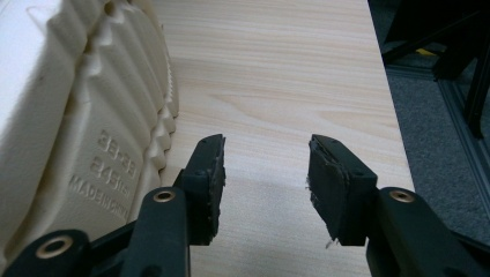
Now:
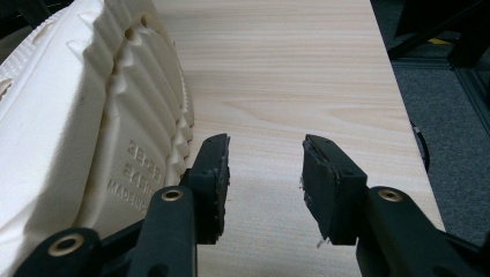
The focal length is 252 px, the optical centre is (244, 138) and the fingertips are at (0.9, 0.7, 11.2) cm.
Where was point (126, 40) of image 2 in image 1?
[105, 16]
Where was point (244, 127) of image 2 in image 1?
[231, 123]
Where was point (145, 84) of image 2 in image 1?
[124, 68]
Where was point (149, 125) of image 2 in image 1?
[126, 114]
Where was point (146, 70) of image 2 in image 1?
[126, 53]
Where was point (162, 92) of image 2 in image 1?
[144, 79]
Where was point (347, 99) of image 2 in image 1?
[339, 102]
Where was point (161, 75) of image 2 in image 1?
[144, 59]
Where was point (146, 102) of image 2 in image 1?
[124, 87]
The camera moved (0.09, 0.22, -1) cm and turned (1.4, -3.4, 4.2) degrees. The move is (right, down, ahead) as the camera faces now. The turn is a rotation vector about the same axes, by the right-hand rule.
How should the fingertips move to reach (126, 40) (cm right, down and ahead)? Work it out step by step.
Same point in image 1: (105, 16)
Lens distortion: small
Without the rotation = (105, 16) rotated by (-1.4, 3.4, -4.2) degrees = (117, 37)
Parallax in x = 117 − 126 = -9 px, too small to triangulate
Estimated depth ≈ 11.9 cm
Right of the camera = (x − centre x) × depth ÷ focal length = (126 − 244) × 11.9 ÷ 252 = -5.6 cm
Down from the camera = (y − centre y) × depth ÷ focal length = (40 − 138) × 11.9 ÷ 252 = -4.6 cm
Offset = (right, down, depth) − fingertips = (-5.6, -4.6, 11.9) − (0.9, 0.7, 11.2) = (-6.5, -5.3, 0.7) cm
Between the fingers? no
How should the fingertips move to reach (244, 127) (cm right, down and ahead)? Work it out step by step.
Same point in image 1: (231, 123)
Lens distortion: small
Without the rotation = (231, 123) rotated by (-1.4, 3.4, -4.2) degrees = (245, 130)
Parallax in y = 130 − 127 = 3 px, too small to triangulate
Estimated depth ≈ 19.8 cm
Right of the camera = (x − centre x) × depth ÷ focal length = (244 − 244) × 19.8 ÷ 252 = 0.0 cm
Down from the camera = (y − centre y) × depth ÷ focal length = (127 − 138) × 19.8 ÷ 252 = -0.9 cm
Offset = (right, down, depth) − fingertips = (0.0, -0.9, 19.8) − (0.9, 0.7, 11.2) = (-0.9, -1.6, 8.6) cm
Between the fingers? no
